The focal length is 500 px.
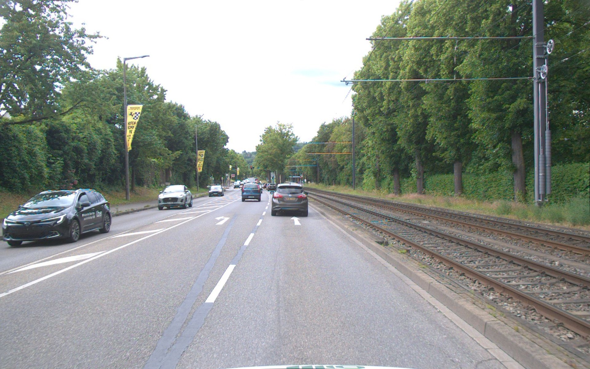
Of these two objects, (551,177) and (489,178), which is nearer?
(551,177)

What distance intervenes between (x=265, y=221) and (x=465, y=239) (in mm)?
8972

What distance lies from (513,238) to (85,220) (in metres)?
12.6

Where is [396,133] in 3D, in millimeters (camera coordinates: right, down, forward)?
(9262, -4409, 47525)

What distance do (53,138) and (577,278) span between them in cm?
3056

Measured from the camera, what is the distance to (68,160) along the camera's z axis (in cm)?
3061

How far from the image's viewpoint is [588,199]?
17.7 m

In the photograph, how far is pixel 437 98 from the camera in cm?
3374

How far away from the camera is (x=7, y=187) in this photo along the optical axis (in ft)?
83.4

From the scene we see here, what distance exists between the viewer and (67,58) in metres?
22.1

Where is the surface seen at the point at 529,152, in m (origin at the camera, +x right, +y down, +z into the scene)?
(12.01, -1.44, 26.00)

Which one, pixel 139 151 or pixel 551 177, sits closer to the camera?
pixel 551 177

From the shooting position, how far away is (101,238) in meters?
14.5

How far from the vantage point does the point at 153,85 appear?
47501 mm

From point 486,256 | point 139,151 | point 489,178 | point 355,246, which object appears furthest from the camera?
point 139,151

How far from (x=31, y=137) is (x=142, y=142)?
1486 cm

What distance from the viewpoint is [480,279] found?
8.48 m

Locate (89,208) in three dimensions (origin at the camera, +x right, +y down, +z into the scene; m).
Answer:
(-6.46, 0.77, 15.27)

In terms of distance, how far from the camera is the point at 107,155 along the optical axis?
3653 centimetres

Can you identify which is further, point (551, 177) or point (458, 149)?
point (458, 149)

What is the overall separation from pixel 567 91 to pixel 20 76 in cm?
2427

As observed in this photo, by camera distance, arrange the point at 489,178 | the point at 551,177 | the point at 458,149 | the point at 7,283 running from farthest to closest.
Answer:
1. the point at 458,149
2. the point at 489,178
3. the point at 551,177
4. the point at 7,283

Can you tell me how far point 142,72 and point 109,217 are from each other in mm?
35290
